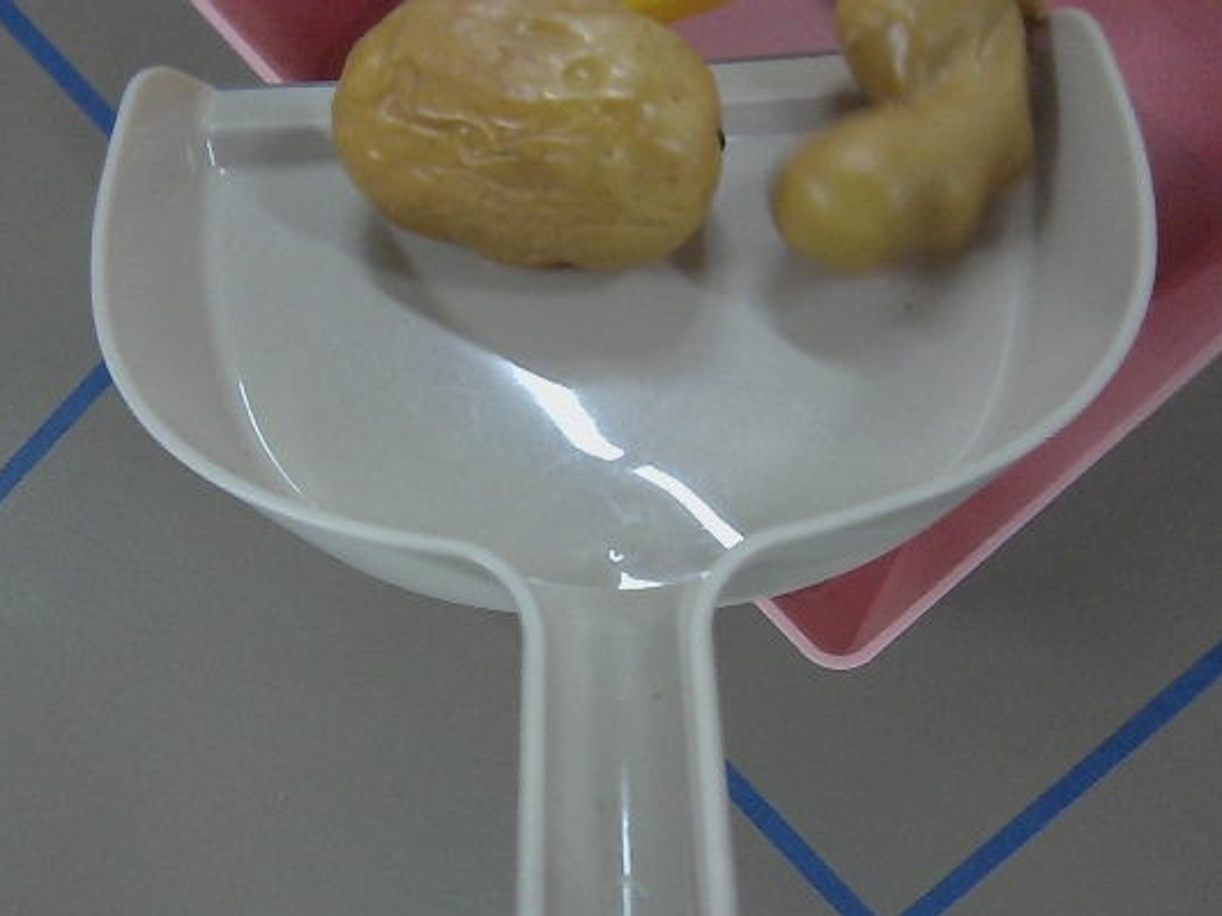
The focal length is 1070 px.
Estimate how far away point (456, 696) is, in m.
0.437
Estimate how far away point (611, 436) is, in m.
0.232
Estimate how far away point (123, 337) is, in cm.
20.6
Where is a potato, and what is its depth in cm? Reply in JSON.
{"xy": [530, 132], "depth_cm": 20.5}
